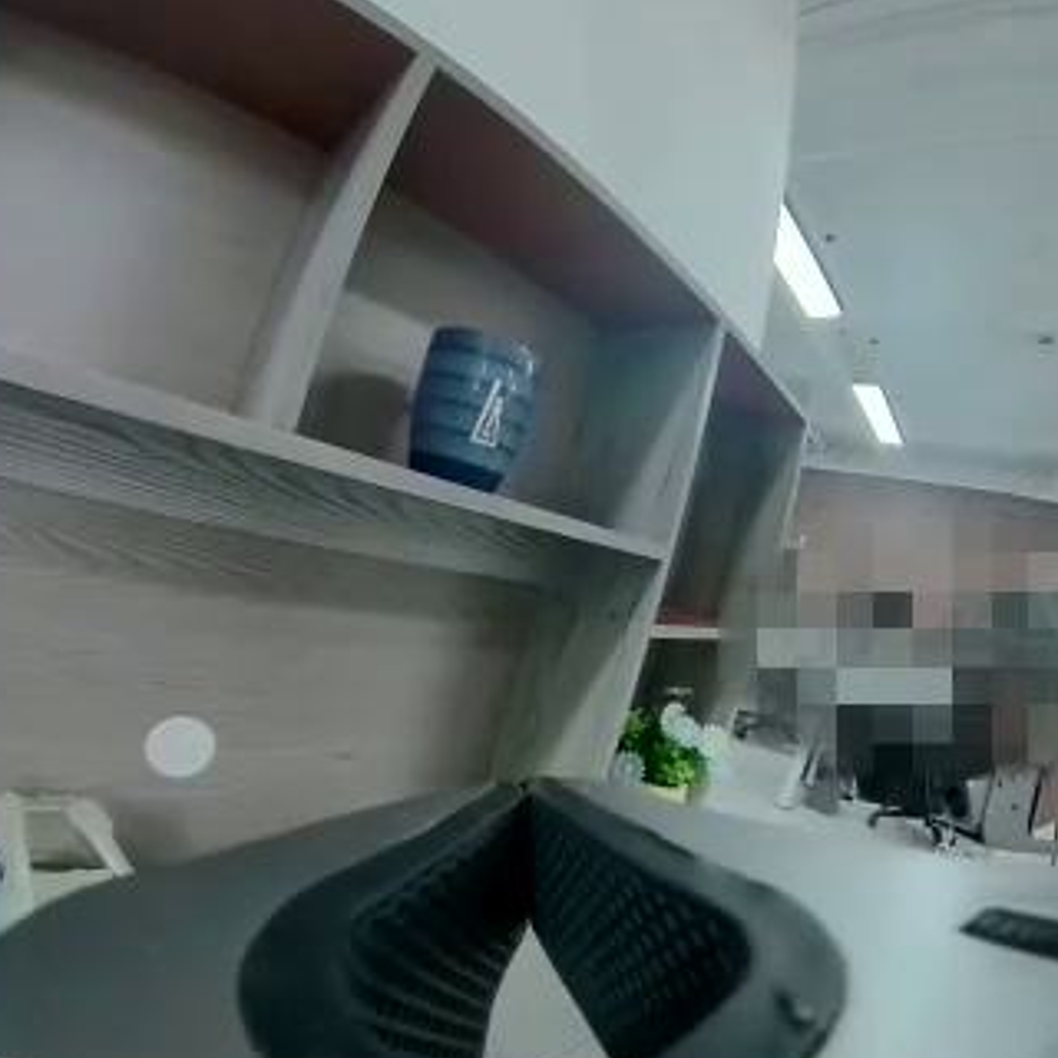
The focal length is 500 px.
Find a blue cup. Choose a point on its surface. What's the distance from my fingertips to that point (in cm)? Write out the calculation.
Where the fingertips would meet: at (573, 749), depth ≈ 11.0 cm
Blue cup: at (471, 408), depth ≈ 29.5 cm
Forward = object depth − fingertip depth = 29.5 − 11.0 = 18.5 cm
Right of the fingertips ≈ -4.9 cm
Down from the fingertips ≈ -12.1 cm
Straight-line distance = √(forward² + right² + down²) = √(18.5² + (-4.9)² + (-12.1)²) = 22.6 cm
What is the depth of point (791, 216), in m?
1.768
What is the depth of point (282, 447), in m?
0.199
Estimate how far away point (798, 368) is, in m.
3.992
